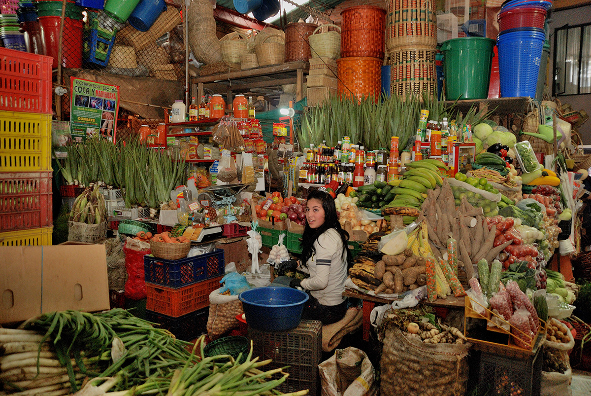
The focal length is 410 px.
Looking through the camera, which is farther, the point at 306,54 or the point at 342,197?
the point at 306,54

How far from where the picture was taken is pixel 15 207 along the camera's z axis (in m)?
3.35

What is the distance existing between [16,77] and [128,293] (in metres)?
2.58

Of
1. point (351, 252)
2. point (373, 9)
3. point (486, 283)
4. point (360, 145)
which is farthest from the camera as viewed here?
point (373, 9)

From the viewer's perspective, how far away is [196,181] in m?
5.84

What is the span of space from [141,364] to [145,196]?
4.46 m

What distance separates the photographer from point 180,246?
3951 millimetres

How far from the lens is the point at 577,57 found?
34.2 feet

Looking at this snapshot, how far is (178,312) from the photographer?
12.9 ft

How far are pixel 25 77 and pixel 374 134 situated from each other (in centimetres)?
403

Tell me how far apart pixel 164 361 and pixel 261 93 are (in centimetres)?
984

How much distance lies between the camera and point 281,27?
10148 mm

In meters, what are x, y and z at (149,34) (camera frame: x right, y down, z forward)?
(-3.28, -3.68, 9.24)

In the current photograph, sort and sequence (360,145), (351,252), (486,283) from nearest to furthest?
(486,283) < (351,252) < (360,145)

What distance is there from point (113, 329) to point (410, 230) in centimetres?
238

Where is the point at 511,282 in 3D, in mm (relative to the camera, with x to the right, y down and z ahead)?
(1345, 527, 2555)

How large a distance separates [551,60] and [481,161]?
770cm

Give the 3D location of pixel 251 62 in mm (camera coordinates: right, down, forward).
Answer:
(-874, -2706, 8227)

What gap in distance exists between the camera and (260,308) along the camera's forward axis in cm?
256

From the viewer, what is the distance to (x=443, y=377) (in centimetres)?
241

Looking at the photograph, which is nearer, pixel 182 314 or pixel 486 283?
pixel 486 283

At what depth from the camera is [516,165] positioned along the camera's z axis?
5688 mm
